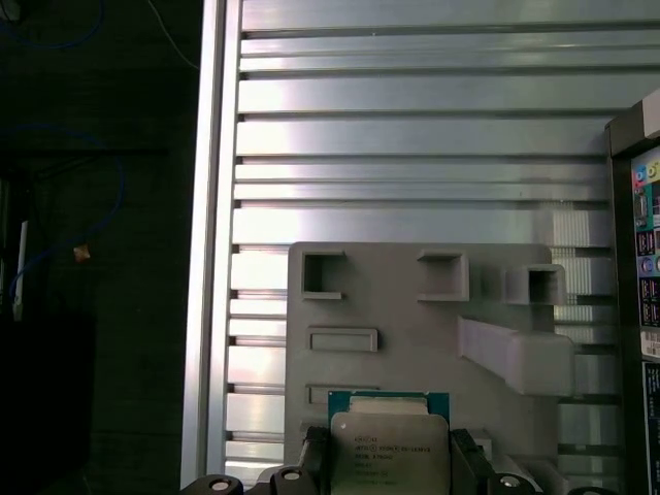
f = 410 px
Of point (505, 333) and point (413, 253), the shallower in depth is point (505, 333).
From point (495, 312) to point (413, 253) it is eight centimetres.
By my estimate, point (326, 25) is thirty-seven centimetres from the camera.
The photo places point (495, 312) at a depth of thirty-three centimetres.
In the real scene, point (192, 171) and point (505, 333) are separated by one hundred seventeen centimetres, point to point.
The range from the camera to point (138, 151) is one hundred twenty-three centimetres.
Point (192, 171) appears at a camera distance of one hundred twenty-three centimetres.
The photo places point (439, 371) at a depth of thirty-three centimetres.
